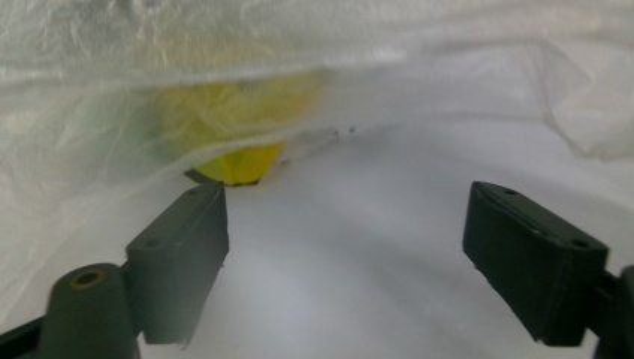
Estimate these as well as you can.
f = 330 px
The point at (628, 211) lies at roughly 0.162 m from the camera.
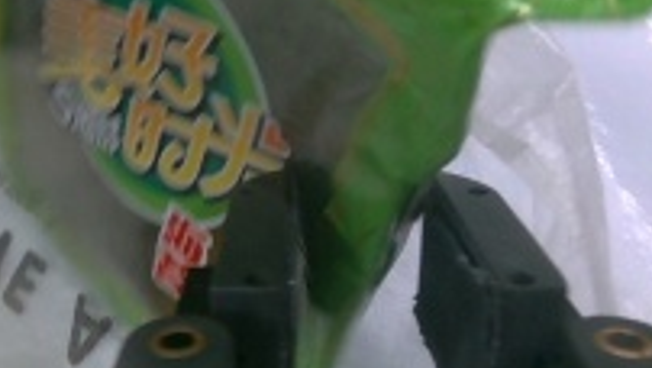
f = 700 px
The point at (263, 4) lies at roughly 0.095 m from the camera.
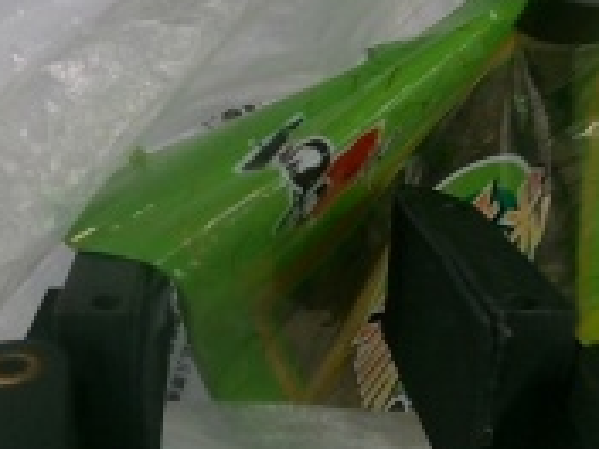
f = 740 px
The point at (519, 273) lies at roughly 0.079 m from the camera.
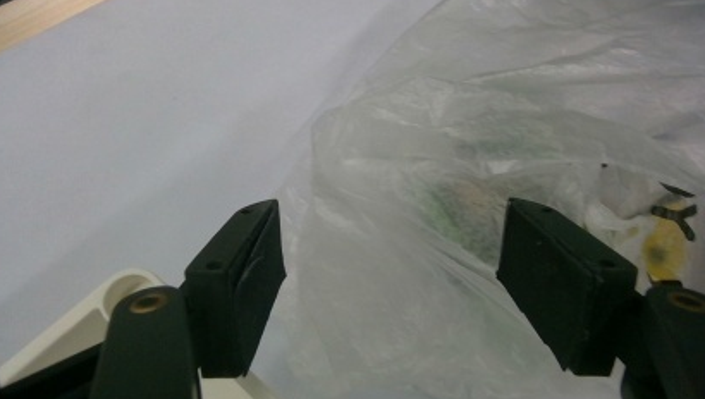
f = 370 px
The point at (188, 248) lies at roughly 0.211 m from the camera.
